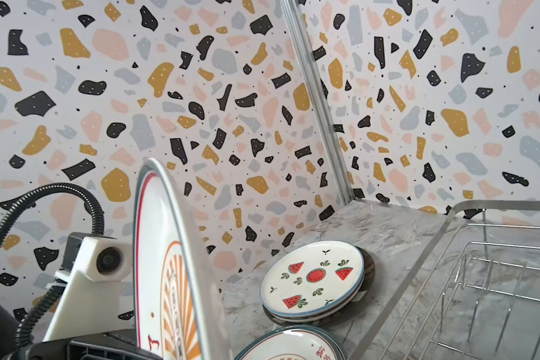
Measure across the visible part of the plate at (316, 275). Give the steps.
True size ≈ 20.5 cm
Edge pixels: (264, 305), (360, 252)
Size in the image = √((360 − 264)² + (305 − 252)²) = 110 px
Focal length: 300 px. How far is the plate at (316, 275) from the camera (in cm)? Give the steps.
Depth = focal length × true size ÷ size in the image = 300 × 20.5 ÷ 110 = 55.9 cm
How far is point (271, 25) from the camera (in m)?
0.749
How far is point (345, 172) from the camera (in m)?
0.900
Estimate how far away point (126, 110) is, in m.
0.626
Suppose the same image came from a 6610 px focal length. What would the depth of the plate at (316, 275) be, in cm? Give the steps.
Depth = focal length × true size ÷ size in the image = 6610 × 20.5 ÷ 110 = 1231.9 cm
